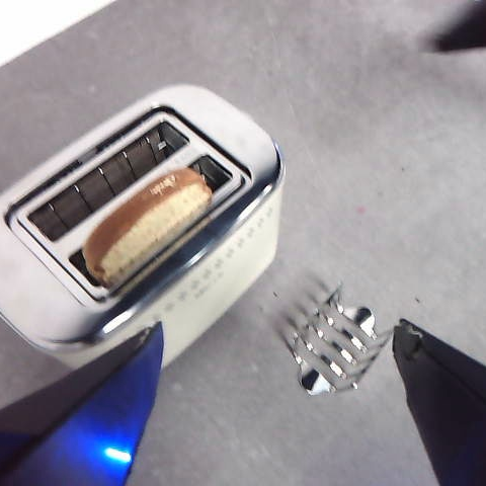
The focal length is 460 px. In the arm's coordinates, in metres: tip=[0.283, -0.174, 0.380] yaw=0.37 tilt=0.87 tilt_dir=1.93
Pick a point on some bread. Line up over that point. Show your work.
Bread: at (163, 210)
Where the gripper would land: (276, 454)
Gap right in the picture ≈ -0.079 m
Gap up in the picture ≈ 0.136 m
Picture right, in the arm's axes = (cos(yaw), sin(yaw)) = (cos(0.37), sin(0.37)) = (0.932, 0.362)
Picture up, in the arm's axes = (-sin(yaw), cos(yaw)) = (-0.362, 0.932)
Move = gap right * picture right + gap up * picture up = -0.079 * (0.932, 0.362) + 0.136 * (-0.362, 0.932) = (-0.123, 0.098) m
Goal = tip + move = (0.283, -0.174) + (-0.123, 0.098) = (0.160, -0.076) m
Distance to move = sqrt((-0.123)^2 + 0.098^2) = 0.157 m
Already lined up (within 0.02 m)? 0.157 >= 0.02, so no
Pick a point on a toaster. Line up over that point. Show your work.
Toaster: at (23, 242)
Where the gripper would land: (276, 454)
Gap right in the picture ≈ -0.191 m
Gap up in the picture ≈ 0.131 m
Picture right, in the arm's axes = (cos(yaw), sin(yaw)) = (cos(0.37), sin(0.37)) = (0.932, 0.362)
Picture up, in the arm's axes = (-sin(yaw), cos(yaw)) = (-0.362, 0.932)
Move = gap right * picture right + gap up * picture up = -0.191 * (0.932, 0.362) + 0.131 * (-0.362, 0.932) = (-0.225, 0.053) m
Goal = tip + move = (0.283, -0.174) + (-0.225, 0.053) = (0.058, -0.121) m
Distance to move = sqrt((-0.225)^2 + 0.053^2) = 0.231 m
Already lined up (within 0.02 m)? 0.231 >= 0.02, so no
